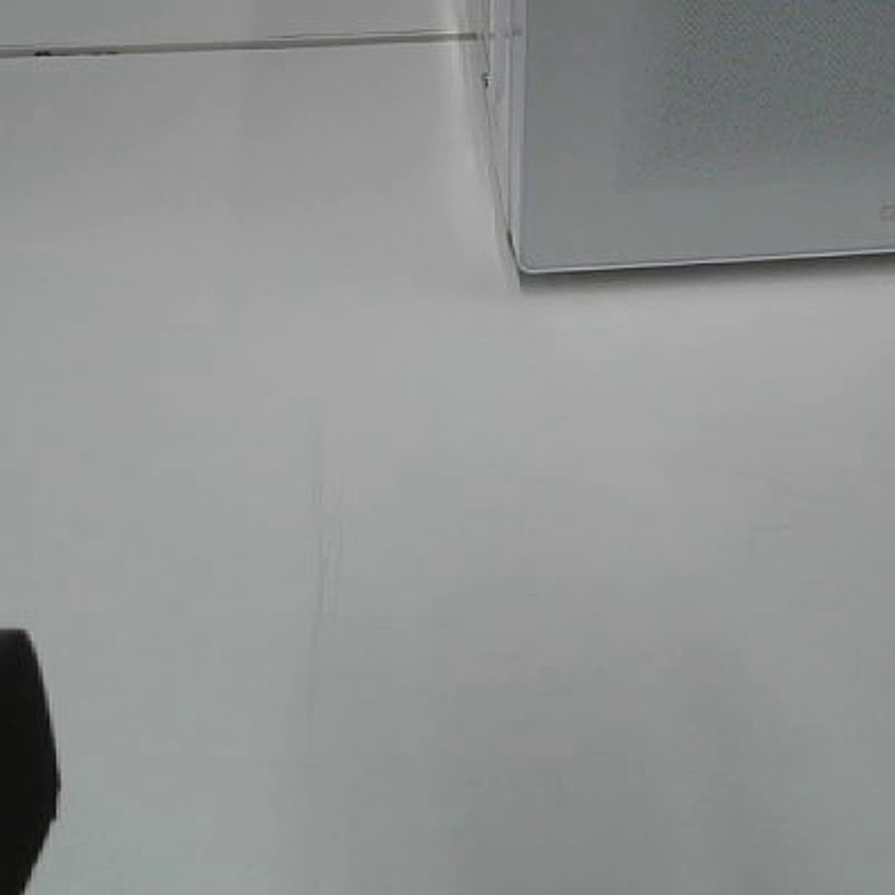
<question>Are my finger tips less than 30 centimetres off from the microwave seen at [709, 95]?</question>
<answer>no</answer>
